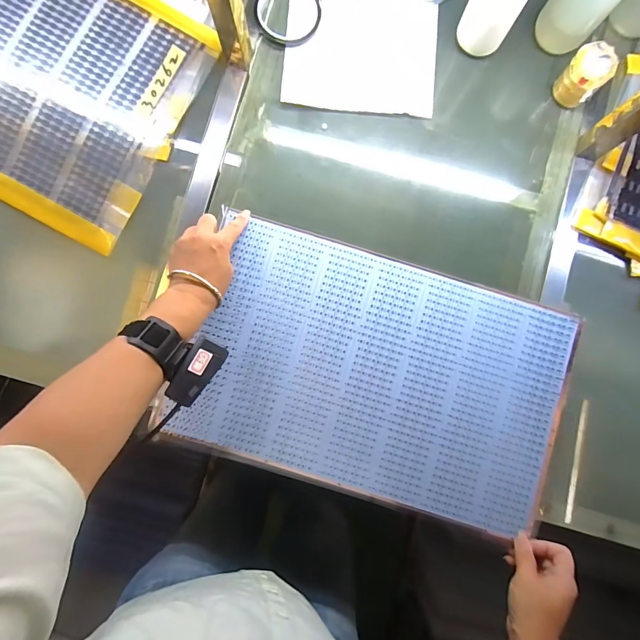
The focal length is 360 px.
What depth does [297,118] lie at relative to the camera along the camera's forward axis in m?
0.501

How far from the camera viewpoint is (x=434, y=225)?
1.610 ft

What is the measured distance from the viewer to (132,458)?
2.190 ft

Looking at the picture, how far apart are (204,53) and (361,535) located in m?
1.275

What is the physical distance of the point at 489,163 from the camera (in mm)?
502

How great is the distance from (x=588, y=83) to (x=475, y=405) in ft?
1.442

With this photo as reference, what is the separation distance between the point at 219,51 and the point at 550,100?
0.471m

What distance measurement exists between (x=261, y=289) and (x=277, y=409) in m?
0.162

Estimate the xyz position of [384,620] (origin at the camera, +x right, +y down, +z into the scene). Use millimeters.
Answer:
(189, 880, 1047)

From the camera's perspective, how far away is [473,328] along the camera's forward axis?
1.584 ft

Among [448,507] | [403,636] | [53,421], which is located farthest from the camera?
[403,636]

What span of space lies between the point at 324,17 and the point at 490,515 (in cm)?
71.5

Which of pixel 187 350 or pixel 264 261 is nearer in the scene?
pixel 187 350

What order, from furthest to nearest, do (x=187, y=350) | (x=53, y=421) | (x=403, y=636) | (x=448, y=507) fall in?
(x=403, y=636) > (x=448, y=507) > (x=187, y=350) > (x=53, y=421)

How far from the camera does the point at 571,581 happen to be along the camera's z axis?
417 millimetres

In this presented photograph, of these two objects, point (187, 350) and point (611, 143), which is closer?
point (187, 350)

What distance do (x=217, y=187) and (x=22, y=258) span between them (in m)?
0.288

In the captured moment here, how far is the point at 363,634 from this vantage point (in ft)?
3.459

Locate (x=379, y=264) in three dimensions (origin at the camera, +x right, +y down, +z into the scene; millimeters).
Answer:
(81, -75, 485)

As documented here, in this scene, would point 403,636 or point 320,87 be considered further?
point 403,636

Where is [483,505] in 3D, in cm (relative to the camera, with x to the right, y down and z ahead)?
(21.4, 24.4, 46.9)

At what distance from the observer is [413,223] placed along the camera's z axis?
0.489 m

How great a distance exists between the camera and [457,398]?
0.478 m
